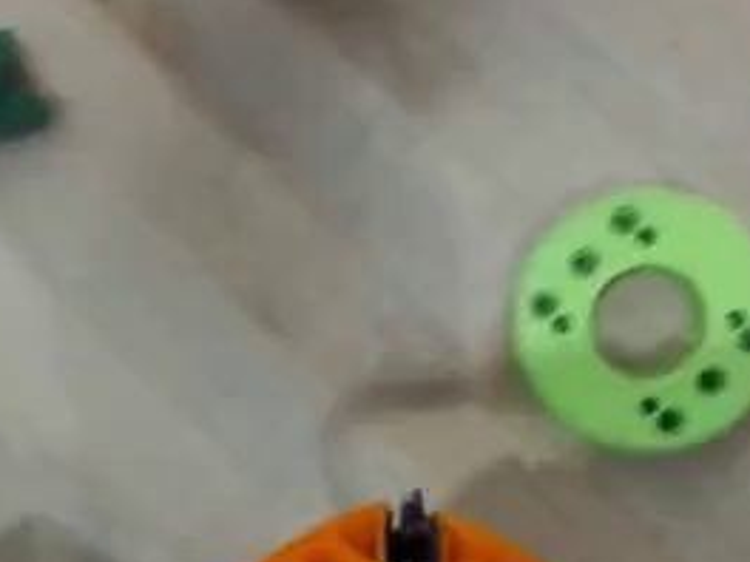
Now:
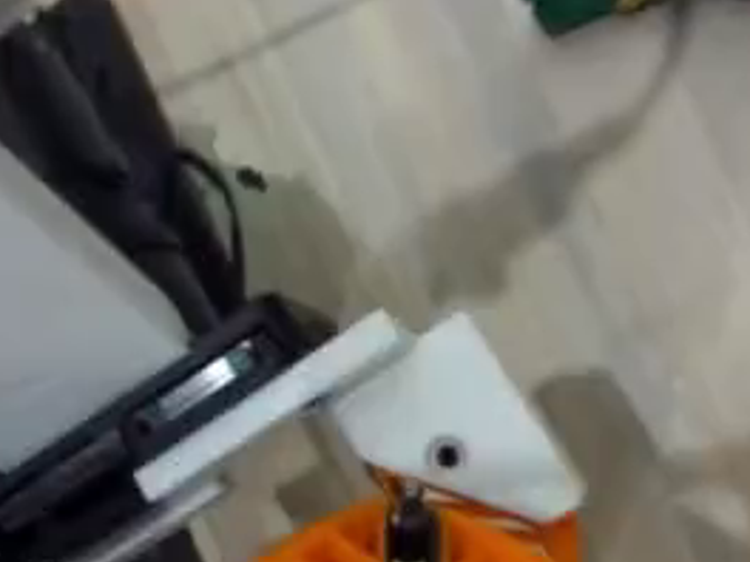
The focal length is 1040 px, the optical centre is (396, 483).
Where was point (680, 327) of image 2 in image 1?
[82, 449]
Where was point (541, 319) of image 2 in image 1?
out of view
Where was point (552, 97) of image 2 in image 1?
out of view
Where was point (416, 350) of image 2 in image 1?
out of view
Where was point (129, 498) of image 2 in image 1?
out of view
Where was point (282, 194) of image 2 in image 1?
out of view
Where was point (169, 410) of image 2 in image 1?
out of view
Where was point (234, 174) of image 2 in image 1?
out of view
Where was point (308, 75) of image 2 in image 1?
out of view
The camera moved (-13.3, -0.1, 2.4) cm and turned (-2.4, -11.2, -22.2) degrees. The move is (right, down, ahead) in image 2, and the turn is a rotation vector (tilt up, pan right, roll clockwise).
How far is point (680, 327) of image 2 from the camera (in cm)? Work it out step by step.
Same point in image 1: (82, 449)
Lens distortion: small
With the camera's turn undone = (82, 449) rotated by (2.4, 11.2, 22.2) degrees = (331, 334)
Disparity in x = 331 − 680 = -349 px
Pixels from centre = 331 − 396 = -65 px
Depth = (focal length × move right − pixels from centre × move ahead) / disparity = (1040 × (-13.3) − (-65) × 2.4) / (-349) = (-13832 − (-156)) / (-349) = -13676 / (-349) = 39.2 cm
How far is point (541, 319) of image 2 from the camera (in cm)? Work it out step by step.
Same point in image 1: out of view, so can't triangulate
Depth ≈ 40.7 cm
